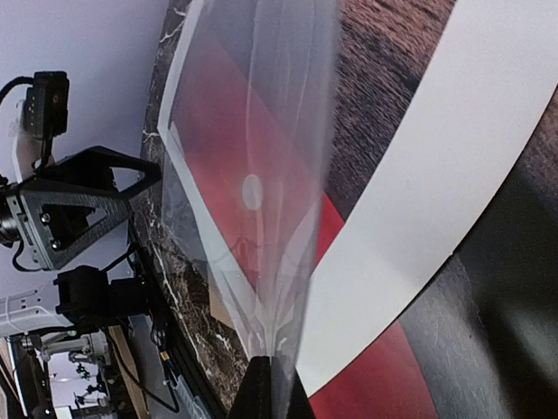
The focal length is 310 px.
### Guess how far pixel column 260, row 381 is from the lens.
2.9 inches

### Depth of pixel column 325, row 274 from the viewer?
6.5 inches

### When you look at this picture and think about how far things are from the camera, which would you say is nearer, pixel column 30, row 335 or pixel column 80, row 385?
pixel column 30, row 335

### Compare pixel column 205, row 60 with pixel column 432, row 287: which one is closer to the camera?
pixel column 432, row 287

### From the camera, how far is pixel column 102, row 353?
42.7 inches

### what's the real distance pixel column 30, row 335 to pixel column 102, row 353
19.1 inches

### Please give distance of pixel column 432, row 287 from pixel column 260, row 381.
3.2 inches

